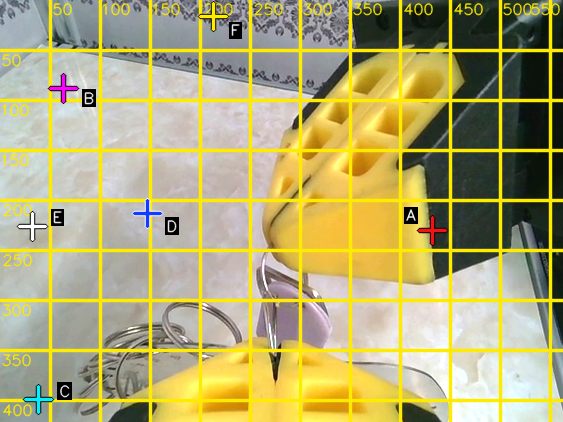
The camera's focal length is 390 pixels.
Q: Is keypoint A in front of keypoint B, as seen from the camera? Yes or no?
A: yes
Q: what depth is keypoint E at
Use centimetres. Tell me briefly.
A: Somewhere near 38.0 cm.
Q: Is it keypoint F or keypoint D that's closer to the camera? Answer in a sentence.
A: I'd say keypoint D.
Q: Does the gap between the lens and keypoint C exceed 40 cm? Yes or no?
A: no
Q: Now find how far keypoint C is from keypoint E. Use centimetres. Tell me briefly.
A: Approximately 17.6 cm.
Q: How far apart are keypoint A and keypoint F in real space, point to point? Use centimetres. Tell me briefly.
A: ~62.6 cm
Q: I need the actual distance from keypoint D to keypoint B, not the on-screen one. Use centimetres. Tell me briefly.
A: About 27.7 cm, straight-line.
